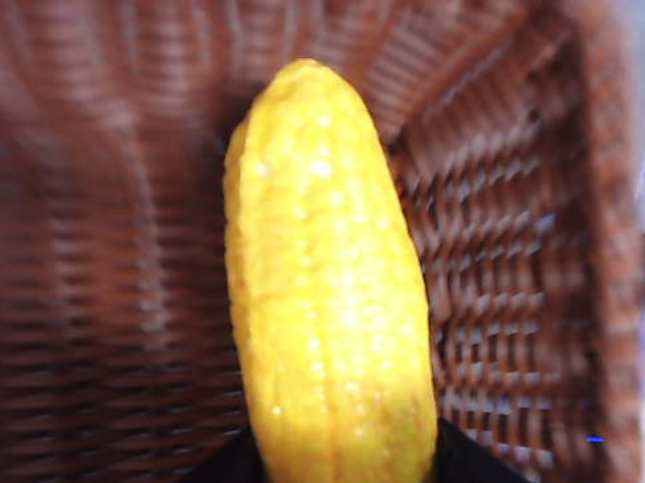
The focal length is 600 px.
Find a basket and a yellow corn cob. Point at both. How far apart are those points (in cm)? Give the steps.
Basket: at (77, 293), depth ≈ 17.0 cm
Yellow corn cob: at (329, 344), depth ≈ 10.7 cm
Gap in the image plane ≈ 7.4 cm
Depth gap = 17.0 - 10.7 = 6.3 cm
Distance = √(gap in the image plane² + depth gap²) = √(7.4² + 6.3²) = 9.7 cm
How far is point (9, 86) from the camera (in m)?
0.154
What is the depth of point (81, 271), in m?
0.171
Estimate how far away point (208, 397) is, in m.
0.177
